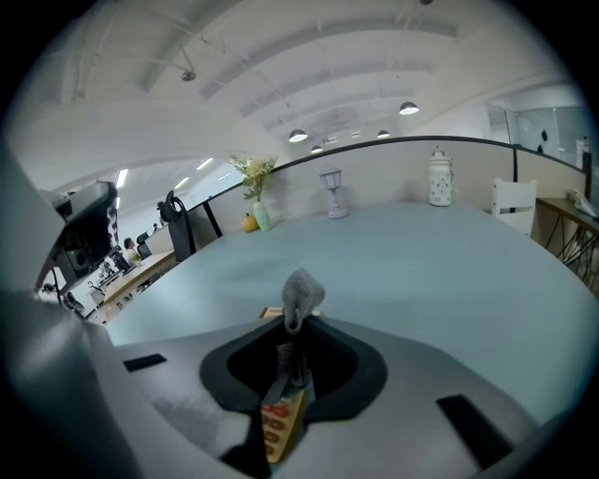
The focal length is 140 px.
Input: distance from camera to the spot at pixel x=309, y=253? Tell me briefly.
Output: Around 329 mm.
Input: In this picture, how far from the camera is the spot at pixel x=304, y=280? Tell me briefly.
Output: 106 mm from the camera.
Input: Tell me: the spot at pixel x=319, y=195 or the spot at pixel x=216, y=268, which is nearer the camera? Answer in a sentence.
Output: It looks like the spot at pixel x=216, y=268 is nearer.
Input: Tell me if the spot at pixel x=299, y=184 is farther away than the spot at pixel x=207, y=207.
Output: No.
